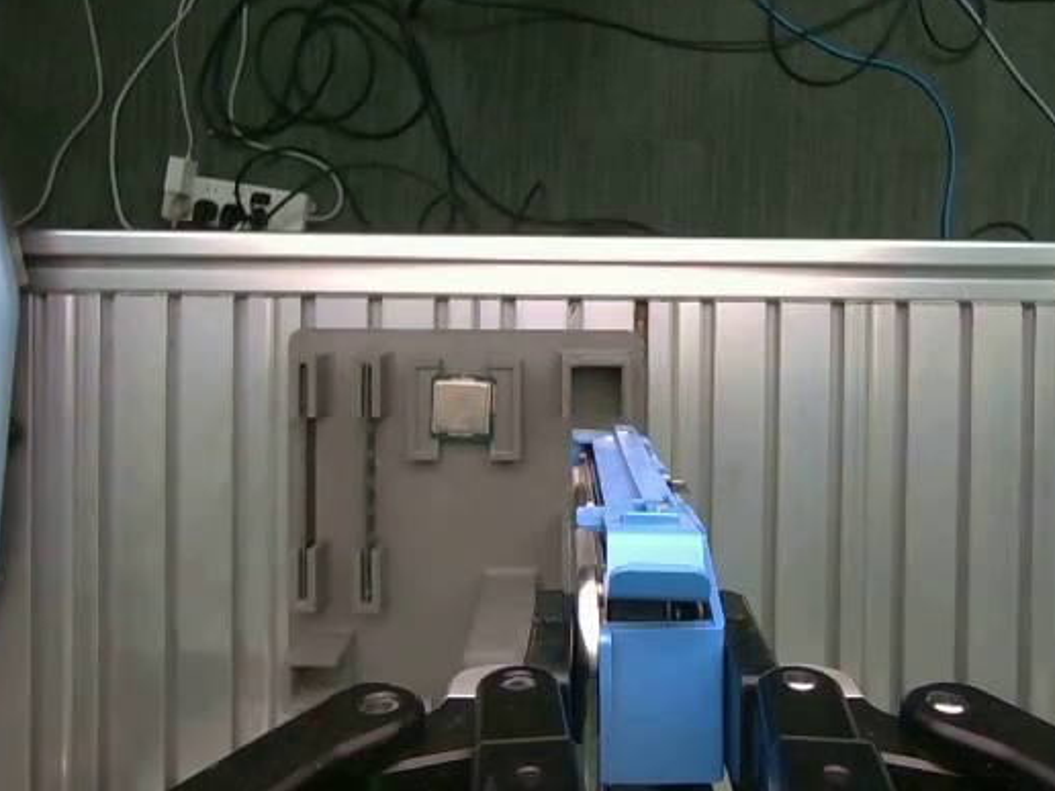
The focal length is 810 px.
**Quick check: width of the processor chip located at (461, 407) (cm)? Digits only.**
3.4

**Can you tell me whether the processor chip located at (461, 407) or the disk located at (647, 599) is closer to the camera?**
disk

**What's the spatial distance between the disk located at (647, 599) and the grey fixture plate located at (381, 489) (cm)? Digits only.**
36.7

